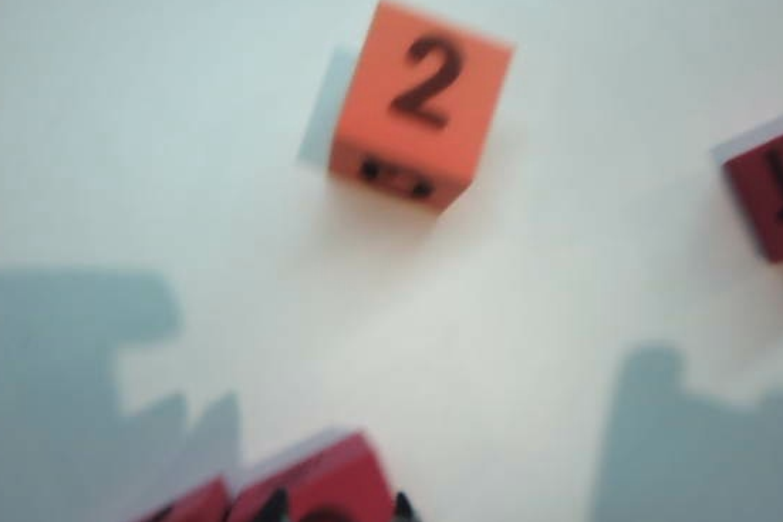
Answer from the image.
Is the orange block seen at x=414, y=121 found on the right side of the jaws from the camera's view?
yes
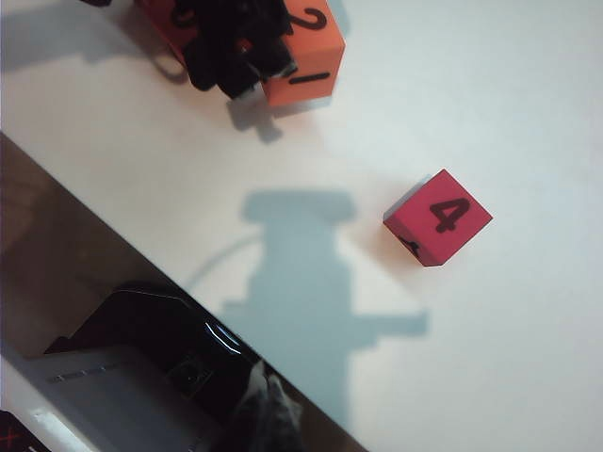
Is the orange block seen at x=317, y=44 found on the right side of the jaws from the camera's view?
yes
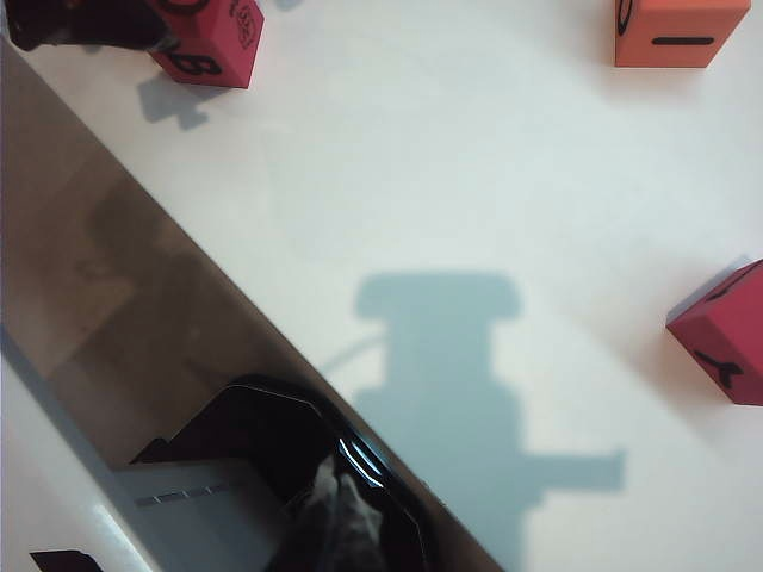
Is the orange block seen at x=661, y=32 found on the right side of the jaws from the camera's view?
yes
